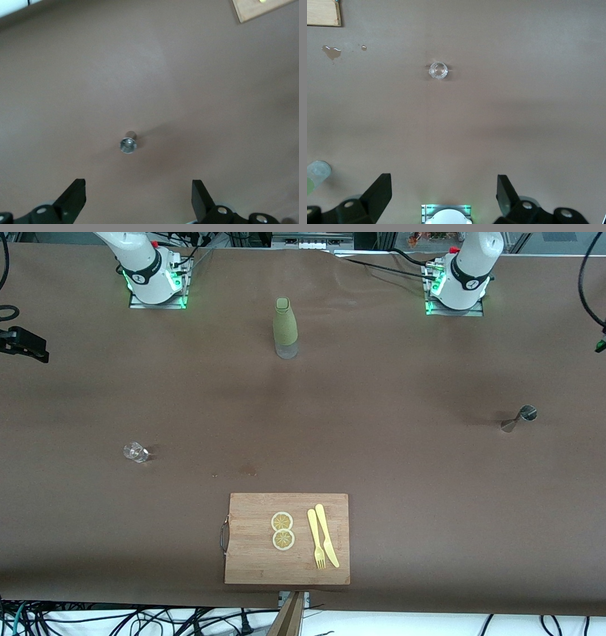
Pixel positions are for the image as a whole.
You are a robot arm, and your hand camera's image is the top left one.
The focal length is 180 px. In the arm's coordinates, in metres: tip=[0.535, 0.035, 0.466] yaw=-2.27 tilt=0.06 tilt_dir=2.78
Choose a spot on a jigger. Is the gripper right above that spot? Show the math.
Jigger: pixel (128, 144)
Where the gripper would land: (145, 111)
Offset right in the picture ≈ -0.052 m
Offset up in the picture ≈ -0.083 m
Picture right, in the arm's axes = (cos(yaw), sin(yaw)) = (cos(-2.27), sin(-2.27)) = (-0.644, -0.765)
Picture up, in the arm's axes = (-sin(yaw), cos(yaw)) = (0.765, -0.644)
Move = offset right * picture right + offset up * picture up = -0.052 * (-0.644, -0.765) + (-0.083) * (0.765, -0.644) = (-0.030, 0.093) m
New position = tip + move = (0.535, 0.035) + (-0.030, 0.093) = (0.505, 0.128) m
Length of the move = sqrt((-0.030)^2 + 0.093^2) = 0.098 m
Lined up (within 0.02 m)? 0.098 >= 0.02, so no
